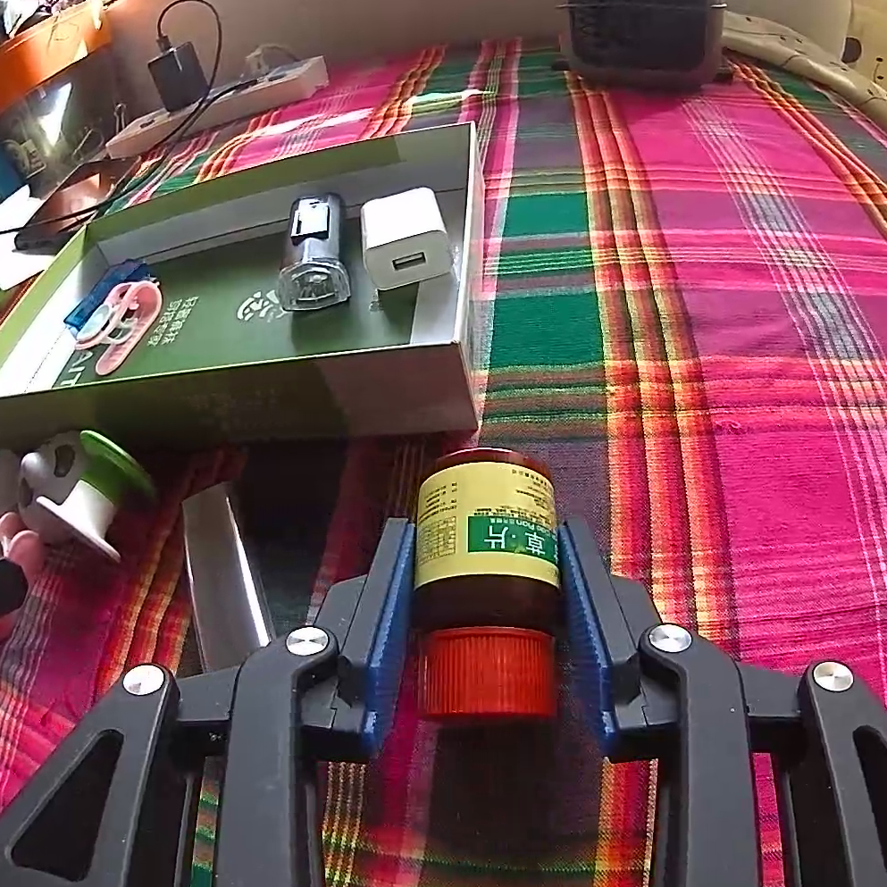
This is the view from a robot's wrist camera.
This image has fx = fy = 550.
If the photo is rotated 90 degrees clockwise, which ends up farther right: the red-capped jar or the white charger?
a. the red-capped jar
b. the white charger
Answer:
b
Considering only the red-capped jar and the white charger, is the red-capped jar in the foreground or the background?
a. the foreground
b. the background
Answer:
a
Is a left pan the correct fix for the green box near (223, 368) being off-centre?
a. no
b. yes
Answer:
b
